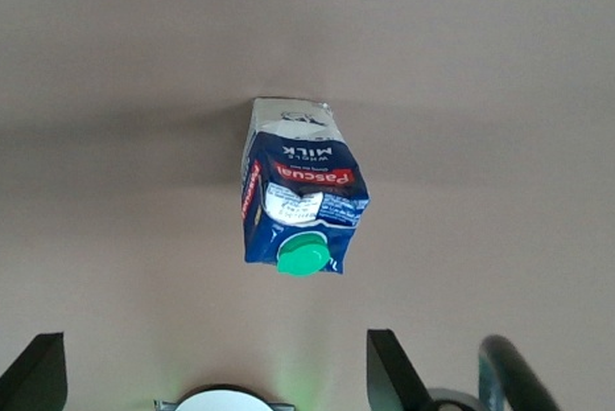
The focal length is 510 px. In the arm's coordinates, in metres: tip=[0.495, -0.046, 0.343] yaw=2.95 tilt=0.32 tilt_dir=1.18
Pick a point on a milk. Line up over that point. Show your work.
Milk: at (301, 197)
Where the gripper would land: (257, 62)
Offset right in the picture ≈ 0.035 m
Offset up in the picture ≈ -0.032 m
Picture right, in the arm's axes = (cos(yaw), sin(yaw)) = (cos(2.95), sin(2.95)) = (-0.982, 0.190)
Picture up, in the arm's axes = (-sin(yaw), cos(yaw)) = (-0.190, -0.982)
Move = offset right × picture right + offset up × picture up = 0.035 × (-0.982, 0.190) + (-0.032) × (-0.190, -0.982) = (-0.028, 0.038) m
New position = tip + move = (0.495, -0.046) + (-0.028, 0.038) = (0.467, -0.008) m
Distance to move = √((-0.028)² + 0.038²) = 0.047 m
Lined up to begin with (within 0.02 m)? 0.047 ≥ 0.02, so no
